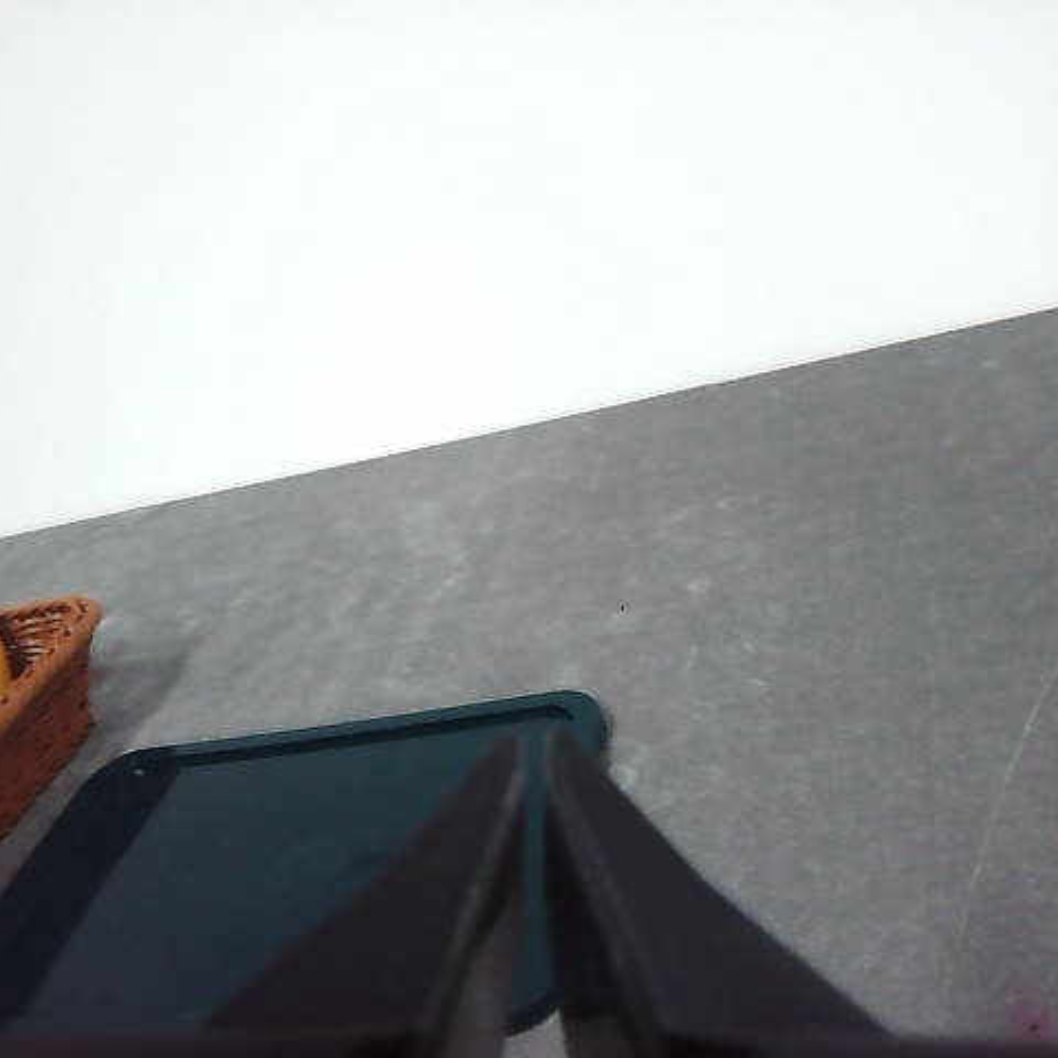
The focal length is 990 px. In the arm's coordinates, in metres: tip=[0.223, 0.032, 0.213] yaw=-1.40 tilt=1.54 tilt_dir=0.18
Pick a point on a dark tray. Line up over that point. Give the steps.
Dark tray: at (247, 858)
Going straight down, the gripper lands: below the image
Offset right in the image: about -0.183 m
Offset up in the image: about 0.228 m
Image right, in the arm's axes = (cos(yaw), sin(yaw)) = (cos(-1.40), sin(-1.40)) = (0.170, -0.985)
Image up, in the arm's axes = (-sin(yaw), cos(yaw)) = (0.985, 0.170)
Move = offset right * image right + offset up * image up = -0.183 * (0.170, -0.985) + 0.228 * (0.985, 0.170) = (0.193, 0.219) m
New position = tip + move = (0.223, 0.032) + (0.193, 0.219) = (0.416, 0.251) m
Length of the move = sqrt(0.193^2 + 0.219^2) = 0.292 m
Lined up before moving (within 0.02 m)? 0.292 >= 0.02, so no
